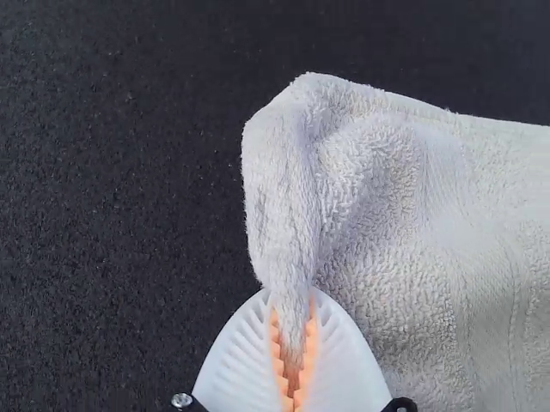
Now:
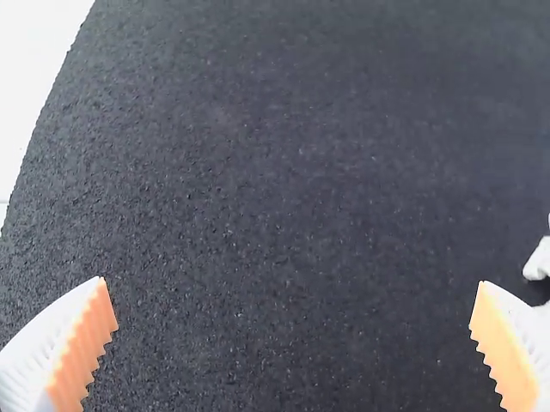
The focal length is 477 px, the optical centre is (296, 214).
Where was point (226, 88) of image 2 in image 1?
[21, 255]
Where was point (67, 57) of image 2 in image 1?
out of view
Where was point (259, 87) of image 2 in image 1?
[64, 243]
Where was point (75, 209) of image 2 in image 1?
out of view
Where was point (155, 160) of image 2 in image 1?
out of view
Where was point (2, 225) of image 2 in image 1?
out of view
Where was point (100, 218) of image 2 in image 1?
out of view
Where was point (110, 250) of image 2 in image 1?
out of view
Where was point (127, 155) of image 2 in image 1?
out of view
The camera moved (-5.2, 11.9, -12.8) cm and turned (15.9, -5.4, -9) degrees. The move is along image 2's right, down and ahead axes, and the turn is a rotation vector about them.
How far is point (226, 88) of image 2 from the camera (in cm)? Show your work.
Match in image 1: (21, 255)
Lens distortion: too large to triangulate
Depth ≈ 28.0 cm
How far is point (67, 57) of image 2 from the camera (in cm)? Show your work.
Match in image 1: out of view, so can't triangulate
Depth ≈ 28.9 cm
